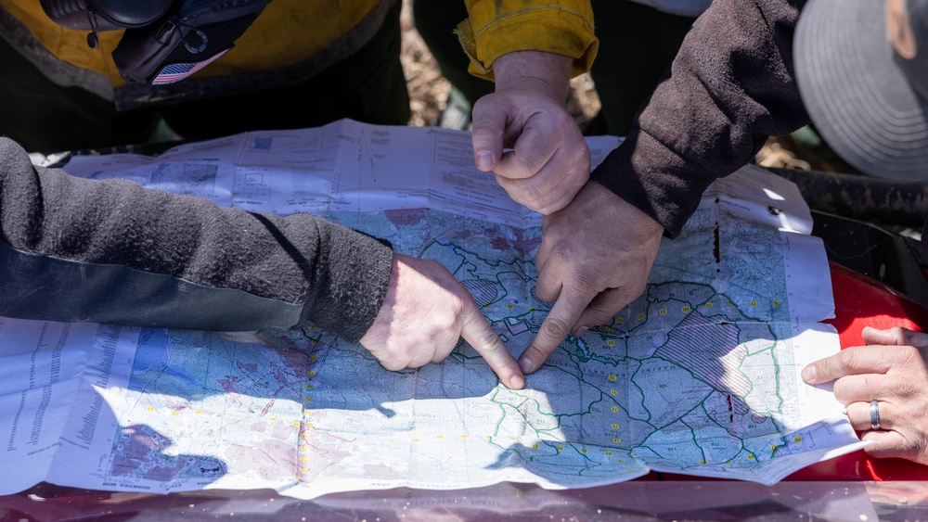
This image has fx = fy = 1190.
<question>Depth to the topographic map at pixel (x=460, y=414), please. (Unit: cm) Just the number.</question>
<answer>111.6</answer>
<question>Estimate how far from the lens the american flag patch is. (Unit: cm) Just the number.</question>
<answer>113.0</answer>
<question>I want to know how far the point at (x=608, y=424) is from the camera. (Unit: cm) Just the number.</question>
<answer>111.9</answer>
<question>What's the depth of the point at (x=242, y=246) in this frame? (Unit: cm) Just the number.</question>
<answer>105.1</answer>
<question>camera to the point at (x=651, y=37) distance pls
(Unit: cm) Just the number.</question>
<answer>145.9</answer>
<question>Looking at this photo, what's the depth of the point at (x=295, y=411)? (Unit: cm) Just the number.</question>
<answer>109.9</answer>
